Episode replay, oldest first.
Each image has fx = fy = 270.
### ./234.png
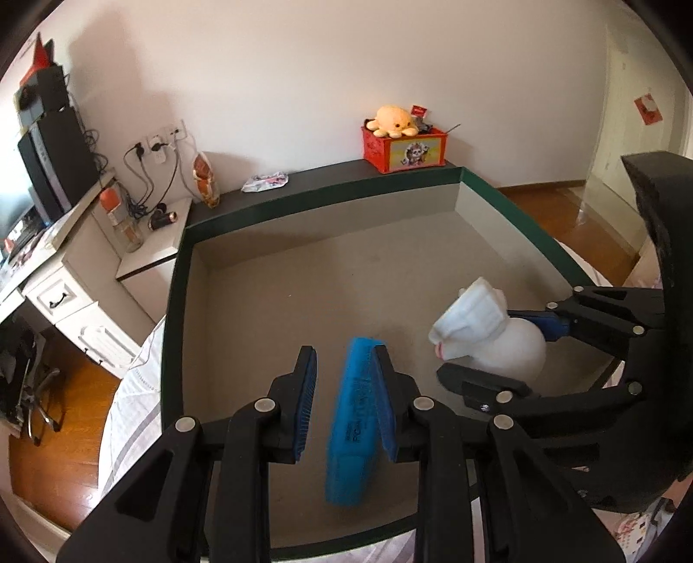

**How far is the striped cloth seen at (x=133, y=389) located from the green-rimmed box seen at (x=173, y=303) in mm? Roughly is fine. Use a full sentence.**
Taking depth into account, the striped cloth seen at (x=133, y=389) and the green-rimmed box seen at (x=173, y=303) are 96mm apart.

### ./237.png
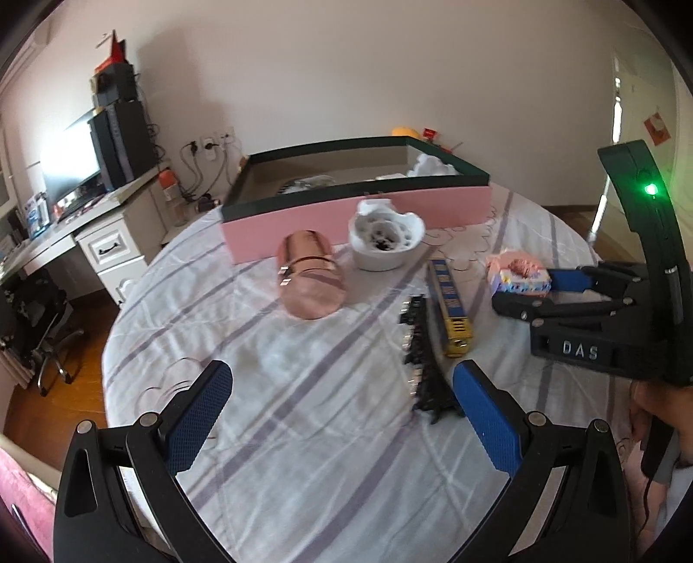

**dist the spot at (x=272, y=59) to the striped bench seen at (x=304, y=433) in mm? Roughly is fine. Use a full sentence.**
The distance of the spot at (x=272, y=59) from the striped bench seen at (x=304, y=433) is about 1383mm.

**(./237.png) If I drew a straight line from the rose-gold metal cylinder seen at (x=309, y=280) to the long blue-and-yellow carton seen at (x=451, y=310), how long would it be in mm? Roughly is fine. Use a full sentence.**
The rose-gold metal cylinder seen at (x=309, y=280) and the long blue-and-yellow carton seen at (x=451, y=310) are 90mm apart.

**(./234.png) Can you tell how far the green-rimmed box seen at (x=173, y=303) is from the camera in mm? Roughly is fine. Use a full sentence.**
The camera sees the green-rimmed box seen at (x=173, y=303) at a depth of 147mm.

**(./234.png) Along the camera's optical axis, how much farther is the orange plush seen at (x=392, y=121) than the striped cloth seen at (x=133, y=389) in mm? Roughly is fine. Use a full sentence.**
Seen from the camera, the orange plush seen at (x=392, y=121) lies further off than the striped cloth seen at (x=133, y=389) by about 712mm.

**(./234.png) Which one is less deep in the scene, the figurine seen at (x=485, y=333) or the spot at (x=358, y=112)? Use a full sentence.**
In the comparison between the figurine seen at (x=485, y=333) and the spot at (x=358, y=112), the closer to the camera is the figurine seen at (x=485, y=333).

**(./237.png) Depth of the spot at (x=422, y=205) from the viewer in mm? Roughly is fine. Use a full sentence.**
The photo places the spot at (x=422, y=205) at a depth of 244mm.

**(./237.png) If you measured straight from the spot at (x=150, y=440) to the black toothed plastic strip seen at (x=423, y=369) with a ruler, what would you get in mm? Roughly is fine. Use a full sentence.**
The vector from the spot at (x=150, y=440) to the black toothed plastic strip seen at (x=423, y=369) has a length of 130mm.

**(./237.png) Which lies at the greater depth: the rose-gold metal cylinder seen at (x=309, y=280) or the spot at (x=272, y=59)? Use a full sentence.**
Of the rose-gold metal cylinder seen at (x=309, y=280) and the spot at (x=272, y=59), the one sitting further away is the spot at (x=272, y=59).

